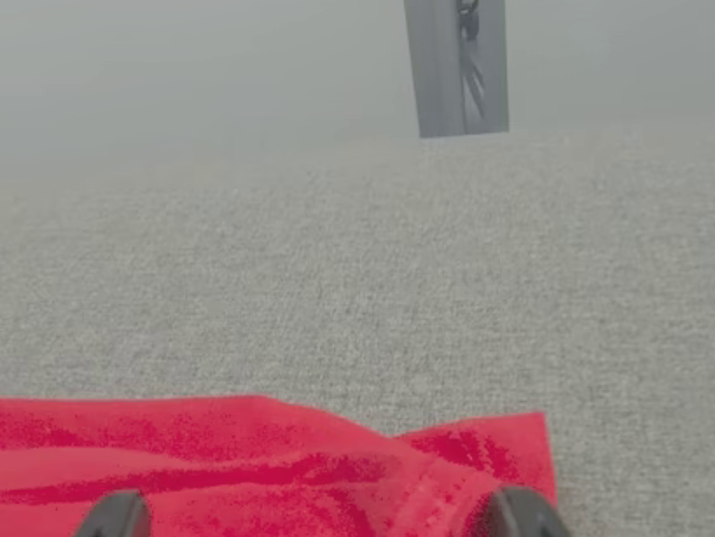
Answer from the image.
Is the point at (25, 271) less than 70 centimeters out from the lens? Return a boolean.
True
What's the camera's distance to the point at (645, 313)? Roughly is fine.
I'd say 23 centimeters.
Length of the straight line joining the point at (334, 118) and the point at (25, 271)? Roughly is fine.
Just about 42 centimeters.
Guess how far the point at (376, 153) is from the lens. Roughly is fine.
It's about 38 centimeters away.
how far away is the point at (334, 118) from the camera in this shot
Roughly is fine.
Estimated at 70 centimeters.
